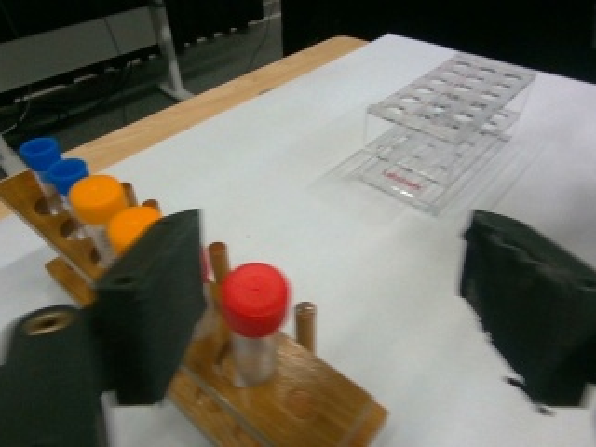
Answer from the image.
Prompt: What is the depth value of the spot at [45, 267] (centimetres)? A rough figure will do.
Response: It's roughly 28 centimetres from the lens.

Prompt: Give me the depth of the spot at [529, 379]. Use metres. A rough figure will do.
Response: Its depth is about 0.07 metres.

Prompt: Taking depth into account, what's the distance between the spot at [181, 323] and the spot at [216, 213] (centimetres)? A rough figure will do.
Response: Looks like 27 centimetres.

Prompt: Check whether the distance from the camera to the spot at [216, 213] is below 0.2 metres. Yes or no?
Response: no

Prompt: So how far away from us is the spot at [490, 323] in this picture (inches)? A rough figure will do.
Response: Looks like 3 inches.

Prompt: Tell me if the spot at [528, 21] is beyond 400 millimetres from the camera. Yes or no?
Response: yes

